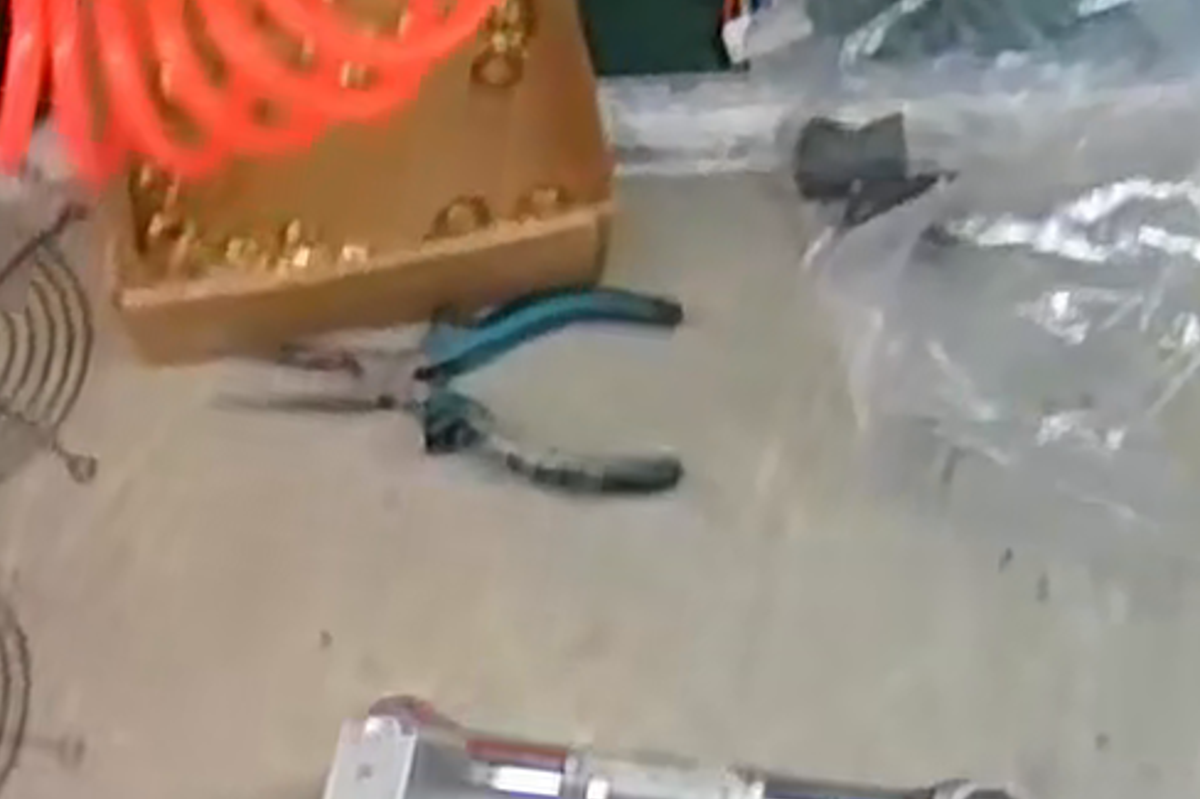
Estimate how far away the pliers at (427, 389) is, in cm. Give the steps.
Edge pixels: (230, 401), (681, 306)
True size parallel to the image plane ≈ 16.0 cm
Size in the image = √((681 − 230)² + (401 − 306)²) = 461 px
Focal length ≈ 1930 px
Distance from the camera = focal length × true size / size in the image = 1930 × 16.0 / 461 = 67.0 cm
